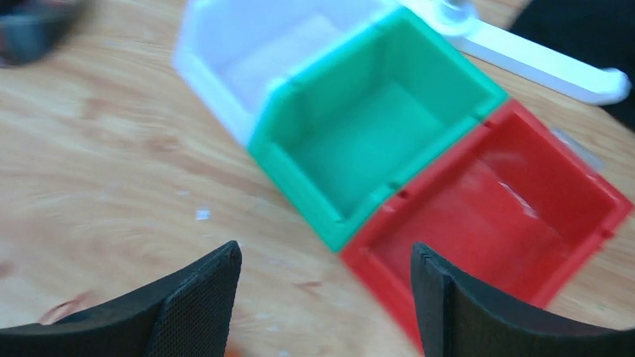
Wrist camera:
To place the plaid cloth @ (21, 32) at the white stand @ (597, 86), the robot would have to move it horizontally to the right in the image.
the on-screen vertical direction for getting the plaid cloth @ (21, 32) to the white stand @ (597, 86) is down
